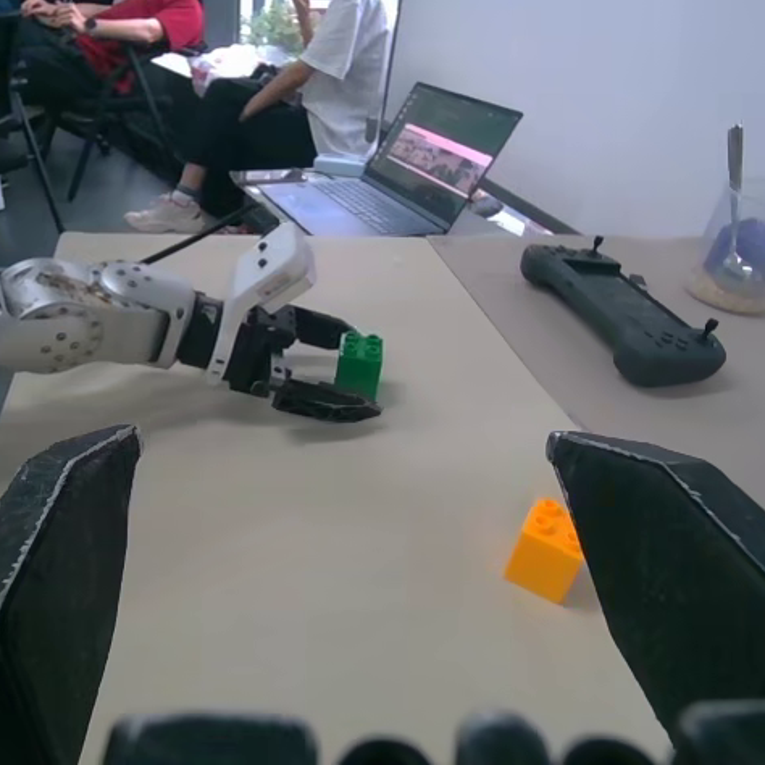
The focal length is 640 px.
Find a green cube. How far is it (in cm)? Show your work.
Position in the image: (357, 362)
Edge pixels: (355, 393), (364, 334)
Apparent span = √((364 - 355)² + (393 - 334)²) = 60 px
True span ≈ 4.3 cm
Depth = focal length × true span / apparent span = 640 × 4.3 / 60 = 45.9 cm
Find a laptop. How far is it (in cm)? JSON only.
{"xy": [410, 160], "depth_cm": 122.7}
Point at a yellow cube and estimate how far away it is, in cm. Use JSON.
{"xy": [547, 547], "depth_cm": 32.0}
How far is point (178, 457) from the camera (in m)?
0.397
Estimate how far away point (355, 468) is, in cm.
40.4
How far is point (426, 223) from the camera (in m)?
1.153
